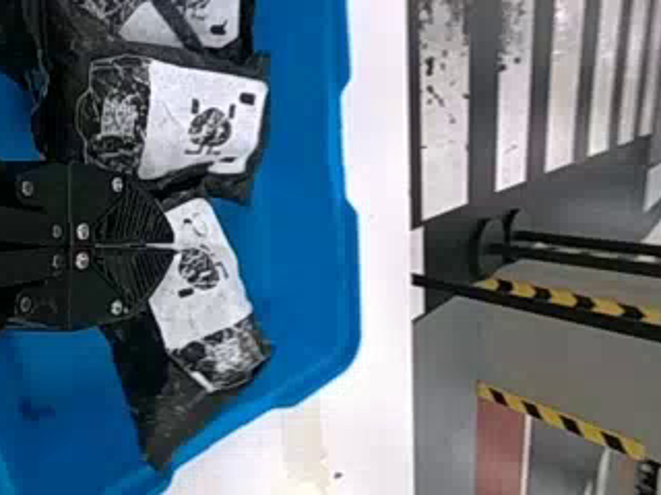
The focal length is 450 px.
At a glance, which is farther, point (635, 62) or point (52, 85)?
point (635, 62)

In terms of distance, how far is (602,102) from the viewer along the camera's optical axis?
3.631 meters

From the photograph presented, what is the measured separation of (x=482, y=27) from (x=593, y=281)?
1.372 m

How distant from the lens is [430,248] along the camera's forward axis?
2034 millimetres

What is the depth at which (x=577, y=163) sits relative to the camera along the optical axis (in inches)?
134.09

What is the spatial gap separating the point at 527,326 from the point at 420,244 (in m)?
0.834

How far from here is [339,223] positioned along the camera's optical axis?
310 millimetres

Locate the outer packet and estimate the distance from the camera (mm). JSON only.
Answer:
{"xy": [203, 273], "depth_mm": 206}

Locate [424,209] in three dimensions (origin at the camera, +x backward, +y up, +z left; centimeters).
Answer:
(-194.4, 16.5, -40.2)

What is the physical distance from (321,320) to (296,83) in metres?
0.170

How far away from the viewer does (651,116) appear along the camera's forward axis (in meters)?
5.104

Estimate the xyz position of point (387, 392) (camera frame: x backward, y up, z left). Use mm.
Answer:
(-512, -166, -64)

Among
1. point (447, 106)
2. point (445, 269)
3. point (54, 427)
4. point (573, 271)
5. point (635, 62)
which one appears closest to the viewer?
point (54, 427)

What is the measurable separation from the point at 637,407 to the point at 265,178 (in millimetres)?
2361

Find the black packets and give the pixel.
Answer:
[205, 118]

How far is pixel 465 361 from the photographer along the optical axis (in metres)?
2.446

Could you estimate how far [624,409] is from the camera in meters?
2.084

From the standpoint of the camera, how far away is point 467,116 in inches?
82.22

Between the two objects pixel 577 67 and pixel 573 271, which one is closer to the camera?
pixel 573 271
